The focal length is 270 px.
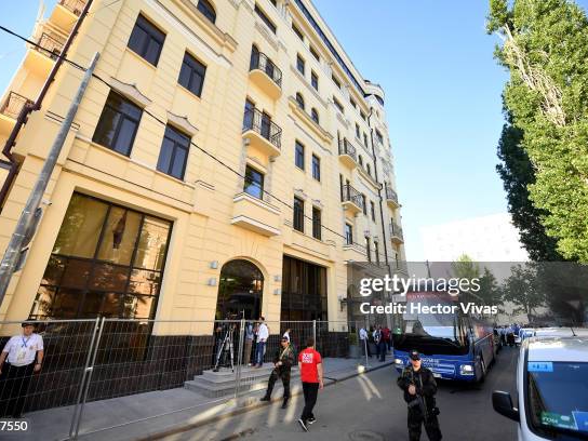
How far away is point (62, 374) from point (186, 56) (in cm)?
1202

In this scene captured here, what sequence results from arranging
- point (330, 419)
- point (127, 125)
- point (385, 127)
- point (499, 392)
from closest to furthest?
1. point (499, 392)
2. point (330, 419)
3. point (127, 125)
4. point (385, 127)

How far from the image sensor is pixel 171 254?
9178 millimetres

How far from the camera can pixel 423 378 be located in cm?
484

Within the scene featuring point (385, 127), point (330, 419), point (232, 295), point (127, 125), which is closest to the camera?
point (330, 419)

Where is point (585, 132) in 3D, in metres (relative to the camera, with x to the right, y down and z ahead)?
(11.32, -3.43, 10.83)

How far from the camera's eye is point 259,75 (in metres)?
14.2

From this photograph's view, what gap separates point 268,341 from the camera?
11.0 metres

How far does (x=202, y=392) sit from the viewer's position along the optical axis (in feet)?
24.9

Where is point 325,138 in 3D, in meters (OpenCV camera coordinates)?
(2.31, -5.97, 19.89)

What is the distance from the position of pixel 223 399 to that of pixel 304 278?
27.9ft

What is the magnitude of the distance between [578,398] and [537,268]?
86.1 feet

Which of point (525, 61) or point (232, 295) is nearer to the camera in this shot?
point (232, 295)

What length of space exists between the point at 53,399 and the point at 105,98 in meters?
8.27

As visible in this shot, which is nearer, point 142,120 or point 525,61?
point 142,120

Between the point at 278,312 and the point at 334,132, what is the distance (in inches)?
590

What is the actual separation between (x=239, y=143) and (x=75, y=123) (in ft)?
20.4

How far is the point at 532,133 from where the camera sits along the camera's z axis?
12.6 meters

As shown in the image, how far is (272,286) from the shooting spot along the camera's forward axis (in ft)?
40.2

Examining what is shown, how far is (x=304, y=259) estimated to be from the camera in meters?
15.2

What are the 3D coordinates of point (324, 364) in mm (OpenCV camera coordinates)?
(1385, 6567, 12367)

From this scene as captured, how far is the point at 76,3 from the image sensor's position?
39.2 ft

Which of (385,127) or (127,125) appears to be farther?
(385,127)
